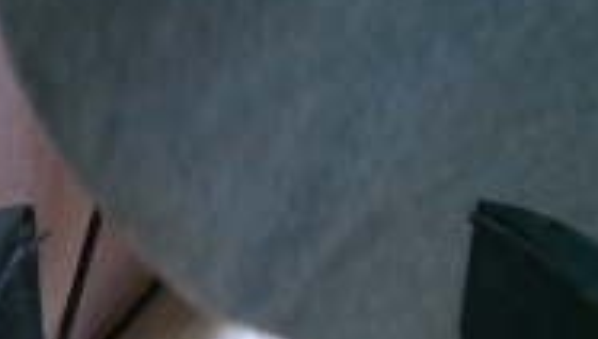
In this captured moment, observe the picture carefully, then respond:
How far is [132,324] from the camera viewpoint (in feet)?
0.767

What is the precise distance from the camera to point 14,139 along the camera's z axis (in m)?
0.132

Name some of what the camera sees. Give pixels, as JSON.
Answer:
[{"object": "grey cloth", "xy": [462, 68]}]

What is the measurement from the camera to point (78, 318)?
20.2 cm

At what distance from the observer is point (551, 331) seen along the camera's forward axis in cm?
8.9

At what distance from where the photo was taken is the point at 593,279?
0.085 m

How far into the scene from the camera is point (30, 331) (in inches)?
3.78

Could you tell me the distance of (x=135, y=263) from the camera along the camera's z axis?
0.733 ft
